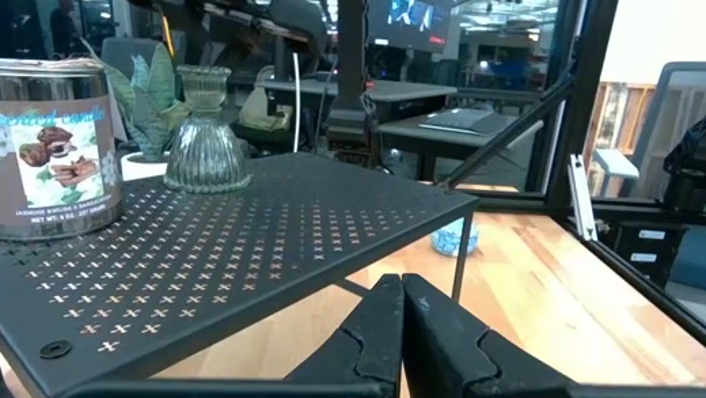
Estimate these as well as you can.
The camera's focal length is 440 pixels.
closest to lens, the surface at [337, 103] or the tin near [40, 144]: the tin near [40, 144]
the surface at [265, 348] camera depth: 37.5 centimeters
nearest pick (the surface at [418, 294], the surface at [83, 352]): the surface at [418, 294]
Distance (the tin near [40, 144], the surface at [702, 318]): 60.9 centimeters
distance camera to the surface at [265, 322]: 40.9 centimeters
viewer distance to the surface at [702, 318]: 46.2 centimeters
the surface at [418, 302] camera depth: 8.6 centimeters
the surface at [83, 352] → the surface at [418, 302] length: 13.5 centimeters
